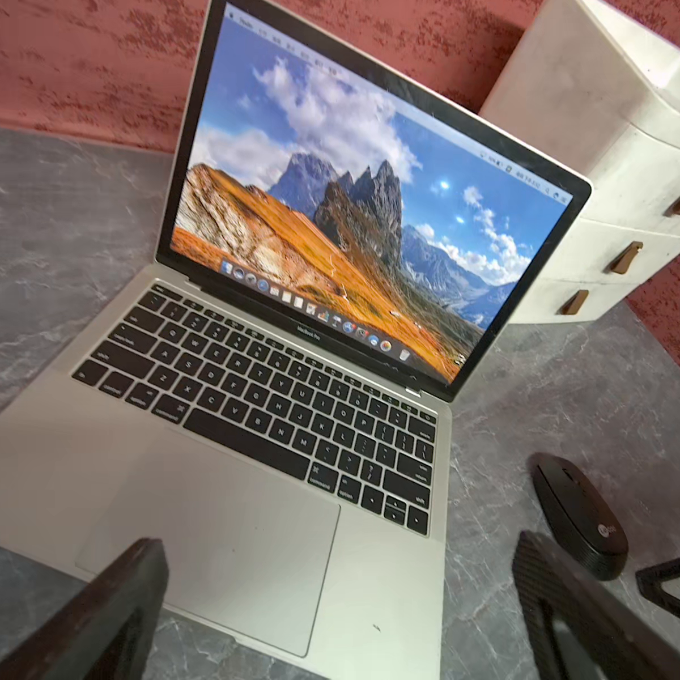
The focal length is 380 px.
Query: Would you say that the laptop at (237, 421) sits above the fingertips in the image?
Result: yes
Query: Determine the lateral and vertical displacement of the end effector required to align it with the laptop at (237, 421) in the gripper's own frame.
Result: 7.6 cm left, then 9.2 cm down
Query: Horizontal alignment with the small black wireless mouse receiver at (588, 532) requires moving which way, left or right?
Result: right
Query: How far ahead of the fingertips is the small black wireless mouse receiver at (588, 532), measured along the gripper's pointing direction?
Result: 15.1 cm
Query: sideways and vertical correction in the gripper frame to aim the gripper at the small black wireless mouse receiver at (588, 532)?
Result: 20.6 cm right, then 19.0 cm down
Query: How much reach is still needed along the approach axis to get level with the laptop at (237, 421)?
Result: 16.4 cm
